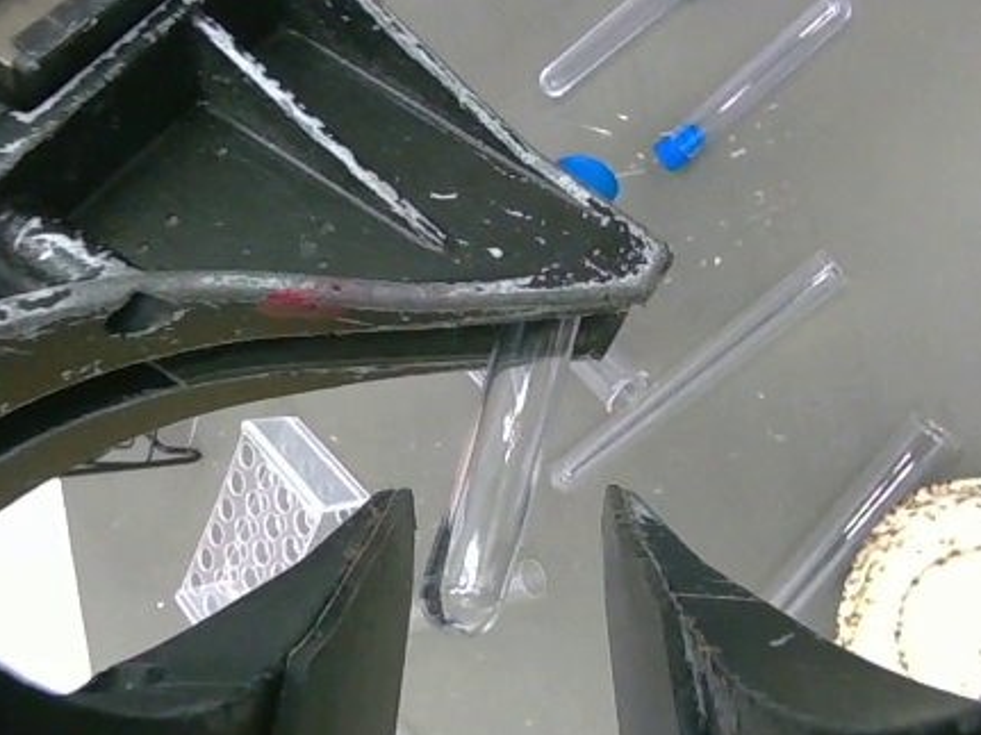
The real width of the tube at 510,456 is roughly 11 mm.
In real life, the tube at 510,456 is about 50 mm long.
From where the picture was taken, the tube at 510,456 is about 132 mm away.
